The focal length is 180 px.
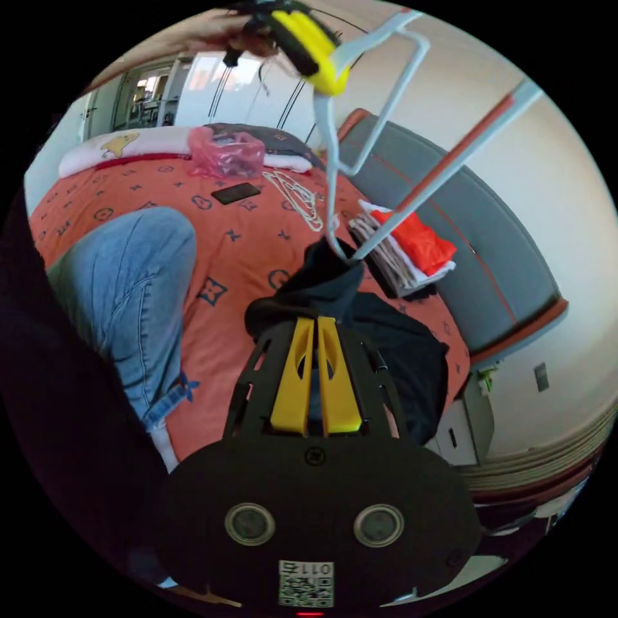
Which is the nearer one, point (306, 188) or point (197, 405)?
point (197, 405)

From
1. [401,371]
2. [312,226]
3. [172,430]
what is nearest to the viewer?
[172,430]

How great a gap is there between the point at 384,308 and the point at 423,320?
24.5 centimetres

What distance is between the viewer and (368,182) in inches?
40.43

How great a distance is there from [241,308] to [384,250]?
49.3 cm

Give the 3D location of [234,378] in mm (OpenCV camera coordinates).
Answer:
(-129, 108, 279)

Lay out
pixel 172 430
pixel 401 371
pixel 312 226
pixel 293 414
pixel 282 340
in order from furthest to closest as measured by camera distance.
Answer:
pixel 312 226, pixel 401 371, pixel 172 430, pixel 282 340, pixel 293 414

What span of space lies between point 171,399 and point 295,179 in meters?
0.985

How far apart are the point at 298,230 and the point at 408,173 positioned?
92.0 cm

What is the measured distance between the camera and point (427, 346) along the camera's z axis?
0.485 m

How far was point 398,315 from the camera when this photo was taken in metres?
0.513

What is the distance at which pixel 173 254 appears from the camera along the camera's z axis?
0.219 meters

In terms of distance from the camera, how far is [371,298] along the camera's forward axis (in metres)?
0.501

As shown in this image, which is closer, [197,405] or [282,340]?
[282,340]

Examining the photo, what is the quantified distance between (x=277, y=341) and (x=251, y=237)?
0.436 m

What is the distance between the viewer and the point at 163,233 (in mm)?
204

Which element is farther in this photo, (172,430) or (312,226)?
(312,226)

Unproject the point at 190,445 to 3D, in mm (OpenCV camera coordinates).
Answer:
(-187, 203, 200)

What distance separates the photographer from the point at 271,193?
1.966 feet

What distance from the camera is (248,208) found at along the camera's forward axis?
49.8cm

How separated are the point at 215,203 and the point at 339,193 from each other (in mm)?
714

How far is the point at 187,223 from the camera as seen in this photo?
245mm

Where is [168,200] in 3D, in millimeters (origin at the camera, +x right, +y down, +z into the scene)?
(-429, -343, 378)
